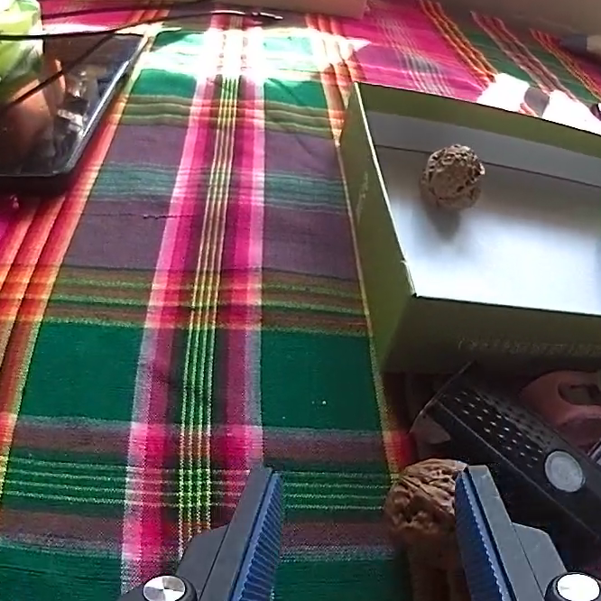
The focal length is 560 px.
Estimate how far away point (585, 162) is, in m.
0.293
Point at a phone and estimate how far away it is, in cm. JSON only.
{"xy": [24, 141], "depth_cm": 21.0}
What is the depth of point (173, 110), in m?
0.259
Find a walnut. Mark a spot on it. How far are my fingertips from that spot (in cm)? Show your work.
Where the fingertips would meet: pixel (366, 485), depth ≈ 13.1 cm
Walnut: pixel (420, 499), depth ≈ 13.4 cm
Forward = object depth − fingertip depth = 13.4 − 13.1 = 0.3 cm
Right of the fingertips ≈ 1.3 cm
Down from the fingertips ≈ 0.4 cm
Total distance = √(forward² + right² + down²) = √(0.3² + 1.3² + 0.4²) = 1.4 cm
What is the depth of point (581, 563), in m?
0.141
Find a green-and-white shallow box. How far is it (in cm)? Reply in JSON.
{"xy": [515, 279], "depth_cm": 23.0}
